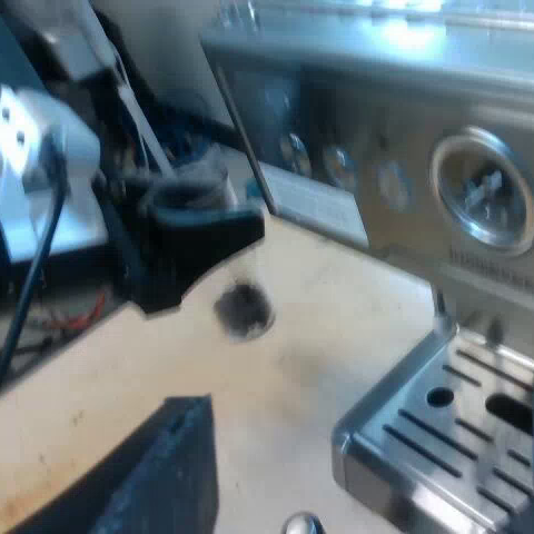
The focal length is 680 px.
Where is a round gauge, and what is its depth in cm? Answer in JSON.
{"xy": [481, 186], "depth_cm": 22.8}
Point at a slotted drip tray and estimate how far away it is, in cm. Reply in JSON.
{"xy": [434, 447], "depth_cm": 43.3}
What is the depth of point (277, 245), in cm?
74.6
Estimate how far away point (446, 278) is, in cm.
27.3
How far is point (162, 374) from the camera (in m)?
0.635
